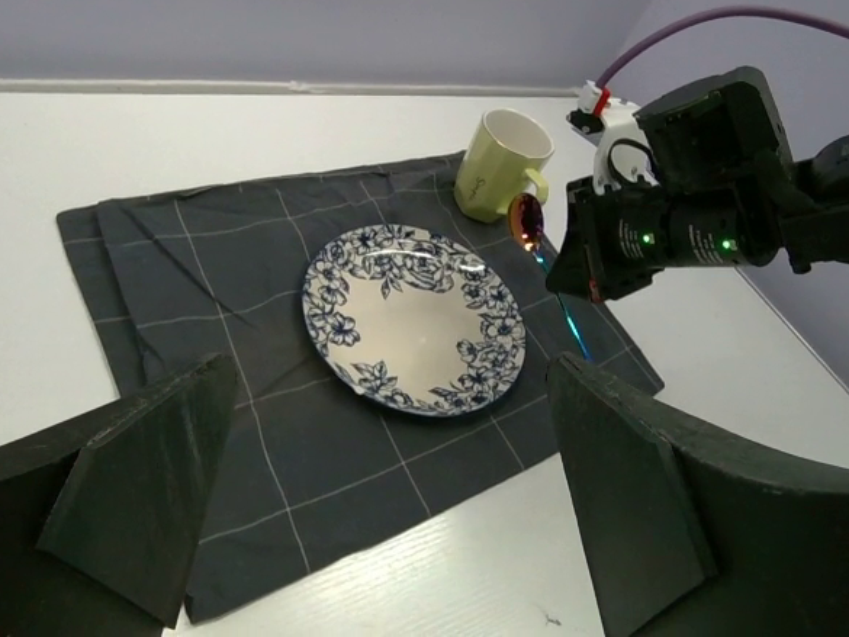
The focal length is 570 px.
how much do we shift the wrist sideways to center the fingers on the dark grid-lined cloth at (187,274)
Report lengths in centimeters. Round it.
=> It's 19 centimeters left.
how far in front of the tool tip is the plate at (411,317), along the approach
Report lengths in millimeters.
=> Roughly 240 millimeters ahead of the tips.
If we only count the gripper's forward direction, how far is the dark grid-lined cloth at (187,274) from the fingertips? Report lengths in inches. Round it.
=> 9 inches more.
